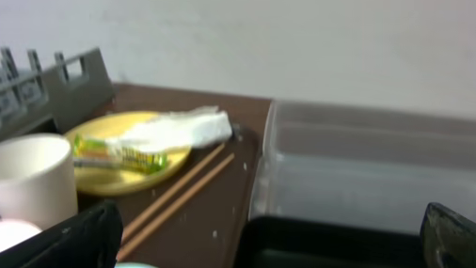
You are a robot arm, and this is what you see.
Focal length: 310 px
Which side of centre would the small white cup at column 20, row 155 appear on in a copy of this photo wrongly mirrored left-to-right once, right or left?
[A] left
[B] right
B

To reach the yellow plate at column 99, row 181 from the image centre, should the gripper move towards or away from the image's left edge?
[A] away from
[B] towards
B

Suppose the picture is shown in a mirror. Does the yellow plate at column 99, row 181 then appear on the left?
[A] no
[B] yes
A

